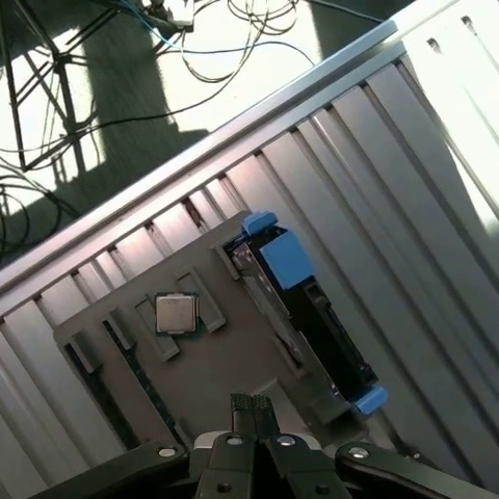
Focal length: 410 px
Quick check: width of the square silver processor chip (cm)? Answer in JSON.

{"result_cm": 3.5}

